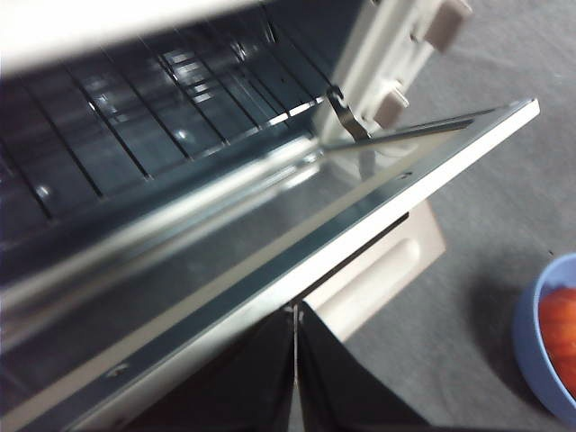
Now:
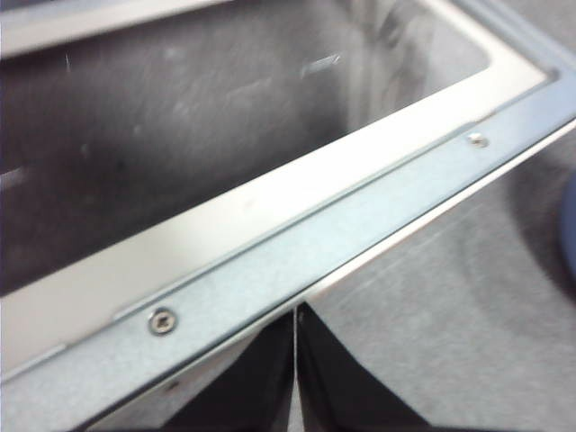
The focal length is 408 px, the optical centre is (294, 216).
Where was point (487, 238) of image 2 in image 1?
[457, 368]
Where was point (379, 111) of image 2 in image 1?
hidden
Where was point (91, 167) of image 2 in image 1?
hidden
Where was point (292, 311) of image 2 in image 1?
on the gripper
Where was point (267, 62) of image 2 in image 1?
hidden
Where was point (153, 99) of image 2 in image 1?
hidden
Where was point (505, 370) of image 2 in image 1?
out of view
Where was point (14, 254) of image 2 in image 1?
out of view
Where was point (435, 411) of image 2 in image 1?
out of view
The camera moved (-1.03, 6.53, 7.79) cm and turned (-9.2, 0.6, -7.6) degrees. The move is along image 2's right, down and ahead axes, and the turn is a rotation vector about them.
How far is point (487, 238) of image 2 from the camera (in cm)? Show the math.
In image 1: (457, 368)
Lens distortion: small
Corrected for the turn = (457, 368) rotated by (9.2, -0.6, 7.6) degrees = (428, 315)
Parallax in y = 315 - 238 = 77 px
Pixels from centre = 315 - 216 = 99 px
Depth = (focal length · move down - pixels from centre · move ahead) / parallax = (408 · 6.53 - 99 · 7.79) / 77 = (2664.24 - 771.21) / 77 = 1893.03 / 77 = 24.6 cm
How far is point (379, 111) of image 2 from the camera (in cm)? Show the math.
In image 1: hidden, so can't triangulate
Estimated depth ≈ 16.7 cm
